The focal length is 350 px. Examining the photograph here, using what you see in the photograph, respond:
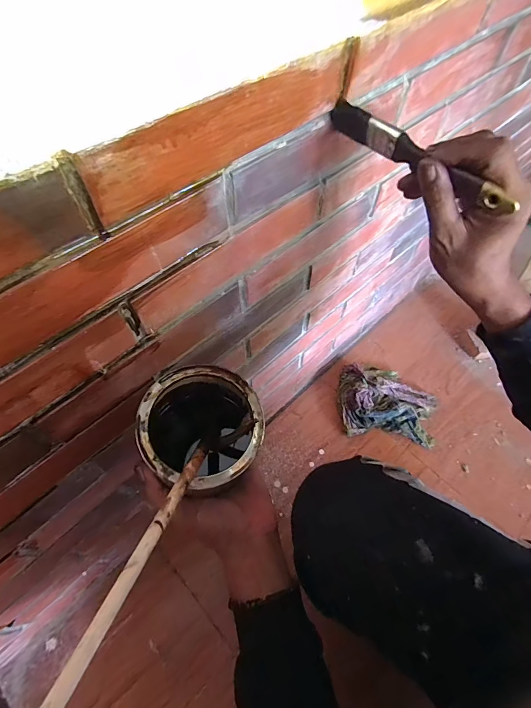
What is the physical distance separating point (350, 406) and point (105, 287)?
0.634 meters

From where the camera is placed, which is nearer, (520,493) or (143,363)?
(143,363)

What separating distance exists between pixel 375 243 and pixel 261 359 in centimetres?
27.5

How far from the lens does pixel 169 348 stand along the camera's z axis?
37.6 centimetres

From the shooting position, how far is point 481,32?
420 millimetres

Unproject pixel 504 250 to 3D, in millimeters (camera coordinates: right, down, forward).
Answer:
(198, -86, 292)

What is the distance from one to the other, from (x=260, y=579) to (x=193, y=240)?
1.041ft

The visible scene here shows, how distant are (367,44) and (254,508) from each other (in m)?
0.431

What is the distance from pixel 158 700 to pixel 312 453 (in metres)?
0.489

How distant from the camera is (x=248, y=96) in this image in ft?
0.832

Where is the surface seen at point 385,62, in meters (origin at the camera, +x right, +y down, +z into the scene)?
(0.113, -0.273, 0.331)

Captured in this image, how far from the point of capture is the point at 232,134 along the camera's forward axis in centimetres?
26.3

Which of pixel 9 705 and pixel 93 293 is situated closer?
pixel 93 293

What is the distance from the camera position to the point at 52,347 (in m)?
0.275

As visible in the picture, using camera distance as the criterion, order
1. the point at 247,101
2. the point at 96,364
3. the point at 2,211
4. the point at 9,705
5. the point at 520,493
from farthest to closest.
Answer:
the point at 520,493 → the point at 9,705 → the point at 96,364 → the point at 247,101 → the point at 2,211

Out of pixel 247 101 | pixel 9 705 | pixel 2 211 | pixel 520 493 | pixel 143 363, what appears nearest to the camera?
pixel 2 211

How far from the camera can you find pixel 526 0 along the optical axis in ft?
1.449

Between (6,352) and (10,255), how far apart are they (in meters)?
0.074

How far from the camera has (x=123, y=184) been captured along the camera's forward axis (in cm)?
23.0

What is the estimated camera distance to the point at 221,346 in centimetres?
45.5

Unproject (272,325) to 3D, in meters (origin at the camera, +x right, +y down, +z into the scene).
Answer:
(0.011, -0.042, 0.520)

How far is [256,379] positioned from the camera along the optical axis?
0.608m

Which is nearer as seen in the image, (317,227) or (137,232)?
(137,232)
